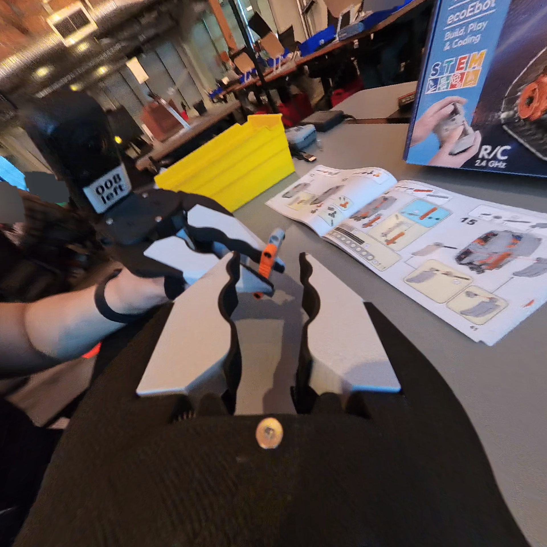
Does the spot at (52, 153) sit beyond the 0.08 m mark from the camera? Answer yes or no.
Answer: yes
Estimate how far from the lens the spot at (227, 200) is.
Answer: around 0.451 m
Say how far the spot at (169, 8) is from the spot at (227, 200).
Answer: around 7.340 m
